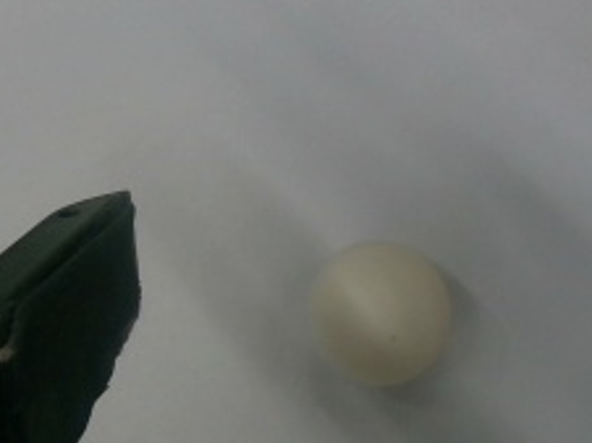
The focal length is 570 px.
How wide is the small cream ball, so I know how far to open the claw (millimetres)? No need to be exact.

38 mm.

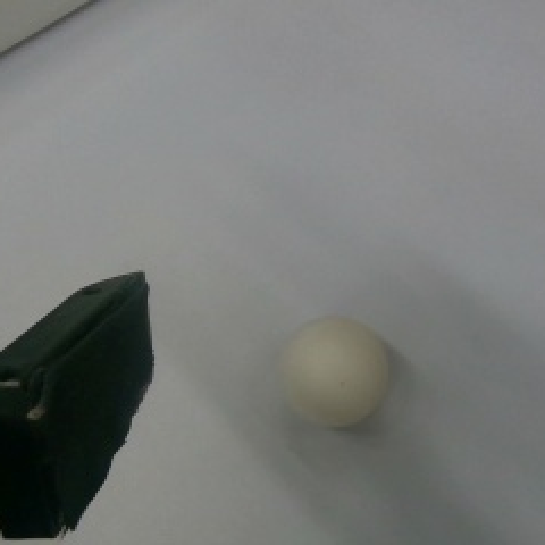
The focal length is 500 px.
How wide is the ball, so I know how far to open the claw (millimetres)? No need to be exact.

38 mm.

